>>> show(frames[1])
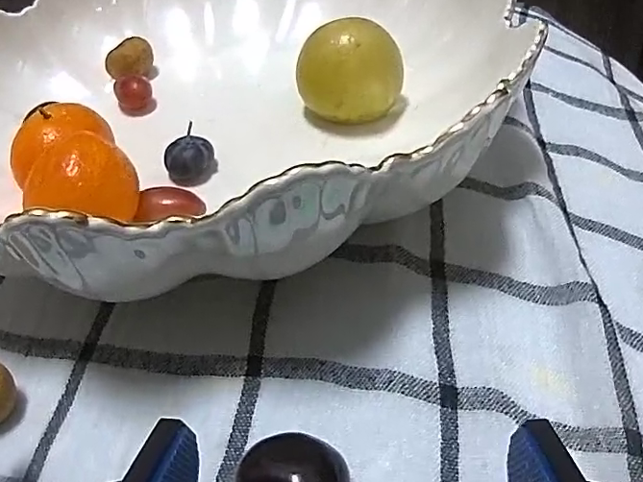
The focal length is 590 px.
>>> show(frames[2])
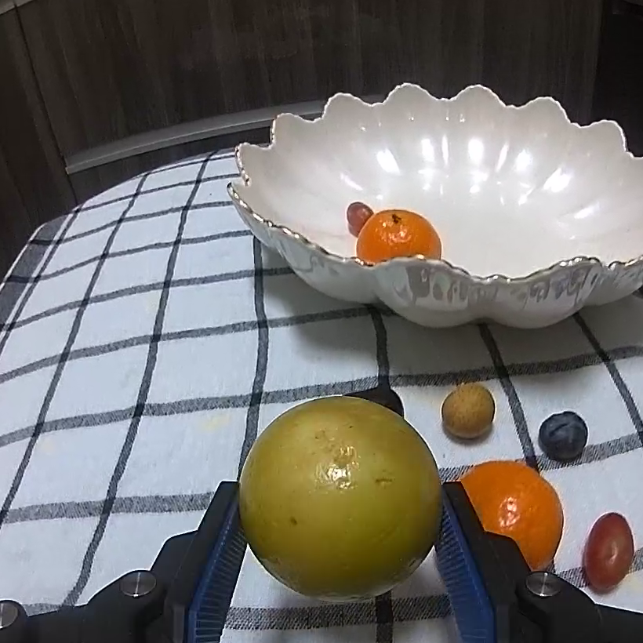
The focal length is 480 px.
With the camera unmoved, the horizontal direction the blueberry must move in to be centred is left.
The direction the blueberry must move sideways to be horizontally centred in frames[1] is right.
